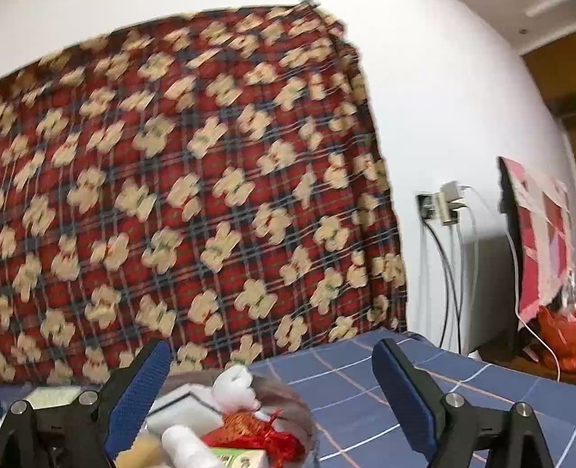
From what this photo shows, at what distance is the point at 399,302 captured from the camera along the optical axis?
570mm

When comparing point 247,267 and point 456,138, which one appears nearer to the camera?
point 247,267

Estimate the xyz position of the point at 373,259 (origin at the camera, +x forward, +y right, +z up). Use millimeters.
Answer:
(568, 183, -52)

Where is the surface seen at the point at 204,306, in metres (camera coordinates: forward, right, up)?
(0.466, -0.149, -0.128)

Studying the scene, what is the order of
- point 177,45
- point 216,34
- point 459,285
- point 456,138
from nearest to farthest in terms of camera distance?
1. point 177,45
2. point 216,34
3. point 459,285
4. point 456,138

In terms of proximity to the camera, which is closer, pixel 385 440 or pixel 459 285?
pixel 385 440

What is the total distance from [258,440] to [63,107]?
0.66 m

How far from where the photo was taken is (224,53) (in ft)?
1.64

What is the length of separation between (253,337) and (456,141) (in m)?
0.86

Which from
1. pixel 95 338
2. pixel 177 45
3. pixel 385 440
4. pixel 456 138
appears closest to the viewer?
pixel 385 440

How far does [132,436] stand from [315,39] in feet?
2.66

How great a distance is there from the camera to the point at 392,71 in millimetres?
720

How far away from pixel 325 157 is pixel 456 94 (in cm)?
72.1

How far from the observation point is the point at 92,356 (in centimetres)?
37.3

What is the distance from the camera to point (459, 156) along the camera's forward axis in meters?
0.76

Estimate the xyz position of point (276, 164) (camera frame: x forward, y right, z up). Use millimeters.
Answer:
(531, -20, 137)

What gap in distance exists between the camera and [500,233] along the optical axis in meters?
0.77

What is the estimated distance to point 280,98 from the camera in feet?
1.82

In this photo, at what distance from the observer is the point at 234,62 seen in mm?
514

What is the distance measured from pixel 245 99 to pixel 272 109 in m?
0.06

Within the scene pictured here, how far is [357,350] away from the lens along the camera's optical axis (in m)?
0.47

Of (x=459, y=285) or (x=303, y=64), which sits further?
(x=459, y=285)

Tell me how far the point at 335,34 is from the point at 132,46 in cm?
50.6
